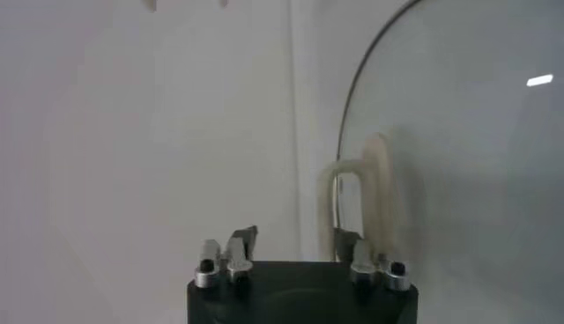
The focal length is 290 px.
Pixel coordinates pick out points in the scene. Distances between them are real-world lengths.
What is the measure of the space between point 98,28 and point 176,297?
52.1 cm

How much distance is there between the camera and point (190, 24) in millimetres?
544

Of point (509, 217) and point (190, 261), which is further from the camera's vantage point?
point (190, 261)

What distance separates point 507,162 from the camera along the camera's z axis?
13.9 centimetres

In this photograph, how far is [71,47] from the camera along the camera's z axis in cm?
51.8

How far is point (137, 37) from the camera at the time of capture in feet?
1.745

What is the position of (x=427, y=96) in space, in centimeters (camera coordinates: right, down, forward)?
(9.4, -4.4, 18.8)

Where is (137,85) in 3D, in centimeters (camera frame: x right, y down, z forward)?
(-27.2, -14.4, 53.5)

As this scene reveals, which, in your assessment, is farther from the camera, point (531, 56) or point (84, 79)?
point (84, 79)

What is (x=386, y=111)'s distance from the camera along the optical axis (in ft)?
0.787

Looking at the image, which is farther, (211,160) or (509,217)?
(211,160)

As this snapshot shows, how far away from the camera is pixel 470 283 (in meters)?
0.165

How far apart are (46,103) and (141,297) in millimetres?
396

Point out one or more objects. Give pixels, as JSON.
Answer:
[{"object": "glass", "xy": [458, 150]}, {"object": "handle", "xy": [357, 198]}]

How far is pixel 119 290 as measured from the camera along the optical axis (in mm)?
542

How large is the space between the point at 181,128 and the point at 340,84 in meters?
0.340

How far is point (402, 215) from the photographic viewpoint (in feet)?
0.790

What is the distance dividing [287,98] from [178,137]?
22.2 cm
